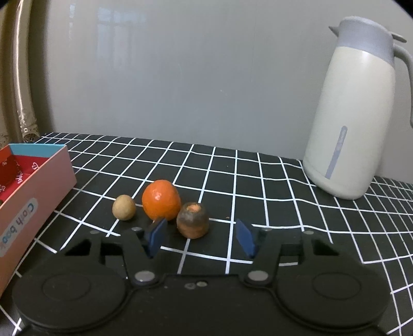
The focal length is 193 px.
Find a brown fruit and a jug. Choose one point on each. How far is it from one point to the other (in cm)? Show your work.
Brown fruit: at (193, 220), depth ≈ 16.0 cm
Jug: at (353, 124), depth ≈ 17.6 cm
Gap across the image ≈ 21.9 cm
Depth gap = 17.6 - 16.0 = 1.6 cm
Straight-line distance = √(gap across the image² + depth gap²) = √(21.9² + 1.6²) = 22.0 cm
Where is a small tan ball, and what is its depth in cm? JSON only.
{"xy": [124, 207], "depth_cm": 17.1}
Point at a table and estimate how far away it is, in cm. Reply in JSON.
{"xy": [258, 186], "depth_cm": 24.6}
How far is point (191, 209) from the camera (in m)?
0.167
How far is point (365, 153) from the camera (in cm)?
18.1
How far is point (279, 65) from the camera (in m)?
0.271
